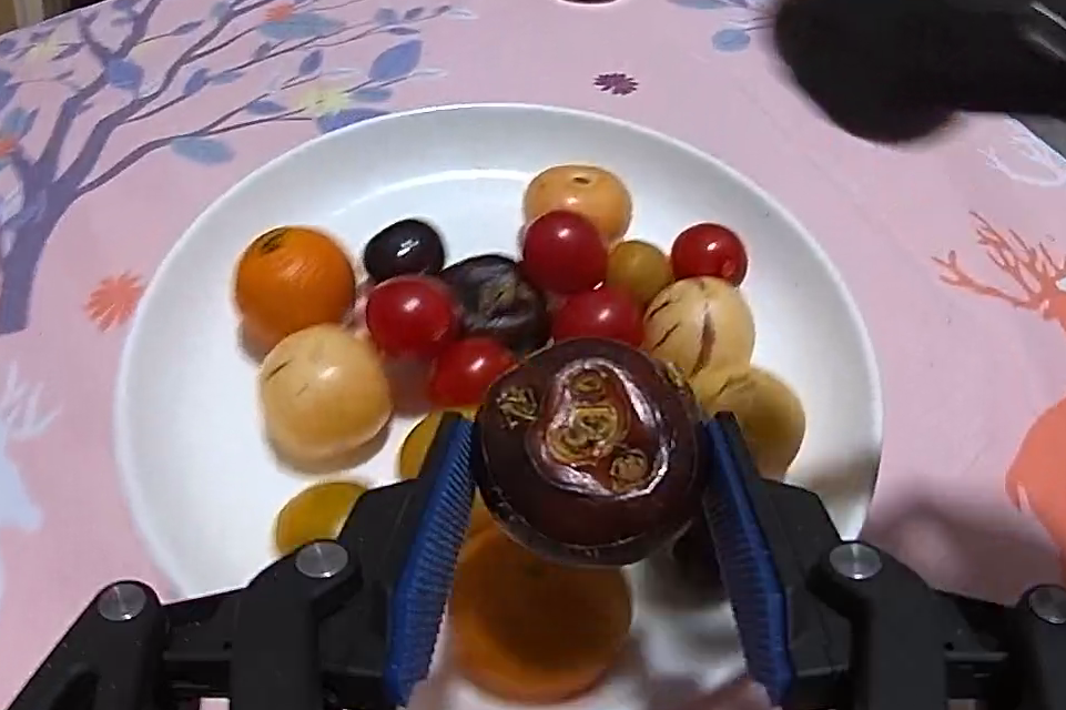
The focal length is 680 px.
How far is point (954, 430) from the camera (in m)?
0.24
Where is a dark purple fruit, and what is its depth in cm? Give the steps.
Pixel: (586, 432)
Endpoints: (581, 338), (598, 564)
Size in pixels = √((598 - 581)² + (564 - 338)²) = 227 px
Actual size ≈ 3.9 cm
Distance = focal length · actual size / size in pixels = 680 · 3.9 / 227 = 11.7 cm
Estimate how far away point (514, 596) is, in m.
0.15
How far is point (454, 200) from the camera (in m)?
0.30
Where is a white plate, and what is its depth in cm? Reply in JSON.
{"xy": [204, 482], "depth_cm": 18.4}
